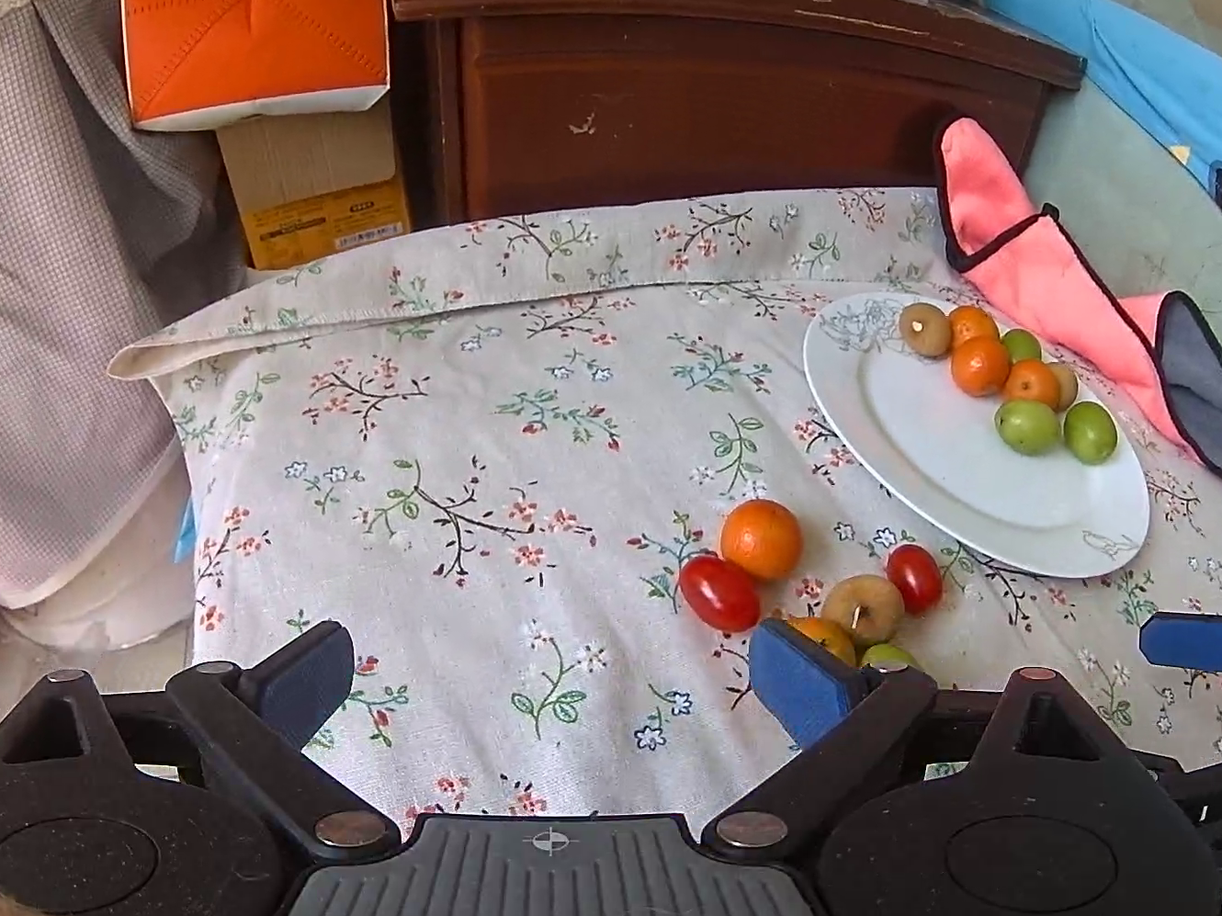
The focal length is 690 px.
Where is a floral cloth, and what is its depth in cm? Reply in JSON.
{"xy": [472, 445], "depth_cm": 28.0}
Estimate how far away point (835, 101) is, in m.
0.355
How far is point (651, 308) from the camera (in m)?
0.357
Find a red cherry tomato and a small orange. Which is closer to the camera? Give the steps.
Red cherry tomato: at (718, 590), depth ≈ 21.9 cm
Small orange: at (978, 366), depth ≈ 29.6 cm
Compare the depths: 21.9 < 29.6
Answer: red cherry tomato
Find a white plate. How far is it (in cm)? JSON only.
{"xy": [1049, 515], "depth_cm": 25.4}
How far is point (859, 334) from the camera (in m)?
0.329
